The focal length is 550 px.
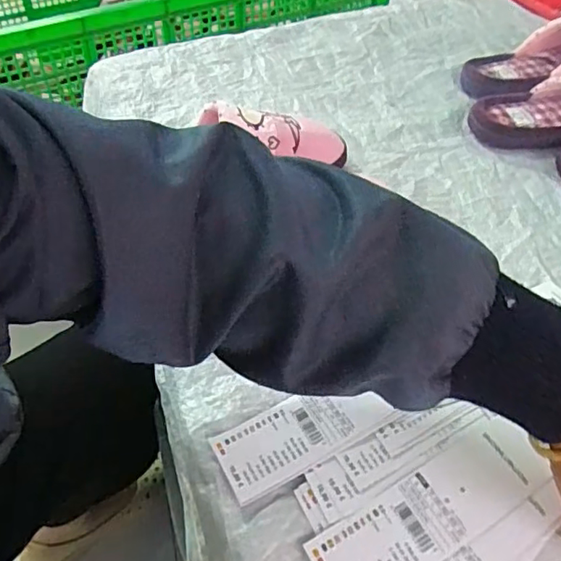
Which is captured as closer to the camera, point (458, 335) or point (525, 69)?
point (458, 335)

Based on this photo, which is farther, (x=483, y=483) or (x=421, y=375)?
(x=483, y=483)

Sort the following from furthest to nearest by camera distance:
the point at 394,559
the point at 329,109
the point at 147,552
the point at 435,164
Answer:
the point at 147,552 → the point at 329,109 → the point at 435,164 → the point at 394,559

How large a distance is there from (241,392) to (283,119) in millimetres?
250

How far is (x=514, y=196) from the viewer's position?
0.543 metres

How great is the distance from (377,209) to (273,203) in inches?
1.91

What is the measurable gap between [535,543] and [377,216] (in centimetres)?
22.5

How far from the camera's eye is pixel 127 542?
2.679ft

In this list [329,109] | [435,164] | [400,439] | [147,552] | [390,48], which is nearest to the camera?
[400,439]

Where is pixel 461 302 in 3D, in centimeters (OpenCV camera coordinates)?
(7.9, 0.8, 25.2)

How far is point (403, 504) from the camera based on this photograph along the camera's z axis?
353 mm

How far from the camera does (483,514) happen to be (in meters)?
0.355

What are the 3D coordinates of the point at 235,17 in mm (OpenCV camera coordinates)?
(-79, -466, 910)

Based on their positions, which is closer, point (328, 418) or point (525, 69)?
point (328, 418)

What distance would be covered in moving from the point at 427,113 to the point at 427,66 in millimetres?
111

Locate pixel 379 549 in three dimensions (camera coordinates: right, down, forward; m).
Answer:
(0.055, 0.149, 0.339)

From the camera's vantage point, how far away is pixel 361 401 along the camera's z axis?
39.4 centimetres

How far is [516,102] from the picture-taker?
609 millimetres

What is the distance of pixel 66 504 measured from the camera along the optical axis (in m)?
0.721

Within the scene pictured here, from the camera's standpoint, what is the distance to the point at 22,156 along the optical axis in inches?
7.50

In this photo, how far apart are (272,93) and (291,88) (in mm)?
31

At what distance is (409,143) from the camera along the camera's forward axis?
59.5 cm

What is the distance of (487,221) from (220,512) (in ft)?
1.133
